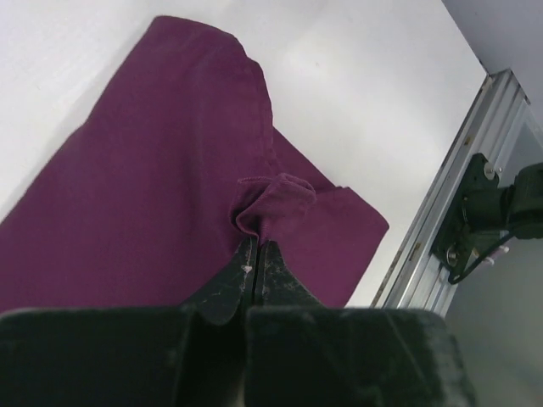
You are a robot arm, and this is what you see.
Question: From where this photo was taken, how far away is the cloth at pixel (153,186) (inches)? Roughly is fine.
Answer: Around 11 inches

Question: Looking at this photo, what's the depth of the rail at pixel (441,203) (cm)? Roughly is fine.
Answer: Around 48 centimetres

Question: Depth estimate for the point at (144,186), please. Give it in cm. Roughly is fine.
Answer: Around 27 centimetres

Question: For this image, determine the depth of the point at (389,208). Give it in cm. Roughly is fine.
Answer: Around 43 centimetres

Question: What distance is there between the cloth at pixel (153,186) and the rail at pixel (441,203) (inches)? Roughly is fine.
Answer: Around 16 inches

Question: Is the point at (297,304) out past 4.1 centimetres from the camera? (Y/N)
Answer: Y

